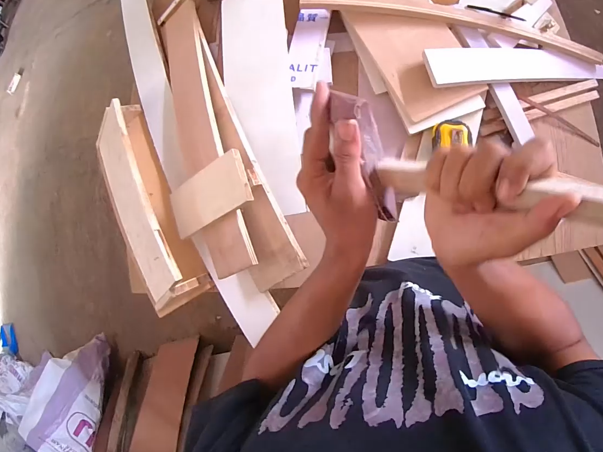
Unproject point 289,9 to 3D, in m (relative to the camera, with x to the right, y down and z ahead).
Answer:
(-0.050, -0.465, 0.622)

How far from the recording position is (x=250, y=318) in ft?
2.22

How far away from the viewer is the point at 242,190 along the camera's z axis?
1.888 feet

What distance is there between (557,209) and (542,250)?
0.59m

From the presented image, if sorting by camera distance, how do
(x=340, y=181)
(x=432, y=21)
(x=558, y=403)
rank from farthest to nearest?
(x=432, y=21) → (x=340, y=181) → (x=558, y=403)

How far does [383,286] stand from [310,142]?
0.24m

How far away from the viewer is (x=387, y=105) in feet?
2.15

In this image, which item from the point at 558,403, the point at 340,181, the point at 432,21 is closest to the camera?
the point at 558,403

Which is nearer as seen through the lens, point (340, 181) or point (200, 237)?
point (340, 181)

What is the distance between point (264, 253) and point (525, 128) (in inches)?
23.43

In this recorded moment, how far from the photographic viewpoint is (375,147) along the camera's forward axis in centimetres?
28.8

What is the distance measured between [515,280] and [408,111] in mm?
441

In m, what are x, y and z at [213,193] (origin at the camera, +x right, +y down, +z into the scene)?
(-0.167, -0.059, 0.610)

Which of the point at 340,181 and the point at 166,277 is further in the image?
the point at 166,277

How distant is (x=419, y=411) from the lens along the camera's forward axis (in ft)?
0.74

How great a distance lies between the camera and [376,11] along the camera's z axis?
23.55 inches

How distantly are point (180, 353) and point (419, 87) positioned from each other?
4.633 ft

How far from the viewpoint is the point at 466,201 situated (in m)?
0.20

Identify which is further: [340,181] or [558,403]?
[340,181]

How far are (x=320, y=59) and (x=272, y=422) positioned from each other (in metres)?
0.65

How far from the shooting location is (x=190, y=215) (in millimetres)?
646

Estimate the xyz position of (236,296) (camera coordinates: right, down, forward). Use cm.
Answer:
(-13.8, 14.5, 67.6)

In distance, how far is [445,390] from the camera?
8.83 inches
